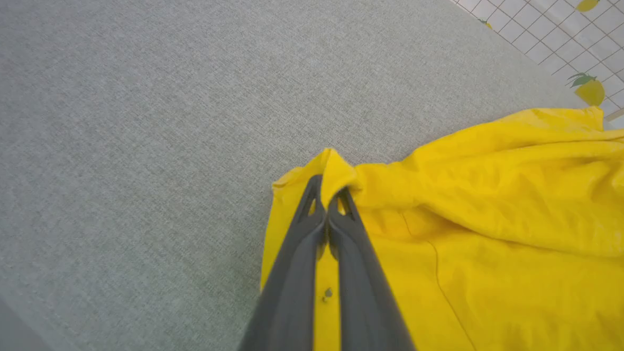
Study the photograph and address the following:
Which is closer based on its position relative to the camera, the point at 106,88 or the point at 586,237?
the point at 106,88

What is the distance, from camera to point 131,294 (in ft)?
0.418

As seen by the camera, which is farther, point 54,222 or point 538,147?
point 538,147

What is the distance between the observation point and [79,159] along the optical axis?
0.142 metres

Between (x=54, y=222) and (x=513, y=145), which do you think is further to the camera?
(x=513, y=145)

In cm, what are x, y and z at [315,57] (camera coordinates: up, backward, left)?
(9.5, -20.1, -0.3)

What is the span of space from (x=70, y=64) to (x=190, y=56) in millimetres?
74

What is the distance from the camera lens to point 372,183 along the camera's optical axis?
15.7 centimetres

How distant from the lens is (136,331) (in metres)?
0.123

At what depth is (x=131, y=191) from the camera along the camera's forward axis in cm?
14.1

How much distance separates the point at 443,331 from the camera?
0.486 feet

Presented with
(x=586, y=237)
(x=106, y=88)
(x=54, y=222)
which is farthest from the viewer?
(x=586, y=237)

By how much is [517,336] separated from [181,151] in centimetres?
23.4

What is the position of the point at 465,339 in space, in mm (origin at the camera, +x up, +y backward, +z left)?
(-97, -148, -90)

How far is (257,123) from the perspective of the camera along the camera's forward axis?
0.552 feet

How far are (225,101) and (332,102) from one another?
0.247 ft

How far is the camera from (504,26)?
0.671 metres

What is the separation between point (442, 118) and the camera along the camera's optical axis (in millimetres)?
204

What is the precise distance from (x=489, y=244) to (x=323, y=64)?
0.176 m

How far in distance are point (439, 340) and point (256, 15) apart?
0.265 metres

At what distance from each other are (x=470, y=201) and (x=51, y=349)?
0.245 meters

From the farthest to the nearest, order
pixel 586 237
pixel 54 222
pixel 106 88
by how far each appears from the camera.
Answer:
pixel 586 237 → pixel 106 88 → pixel 54 222

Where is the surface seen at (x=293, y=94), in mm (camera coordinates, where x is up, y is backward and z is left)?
(59, -182, 13)
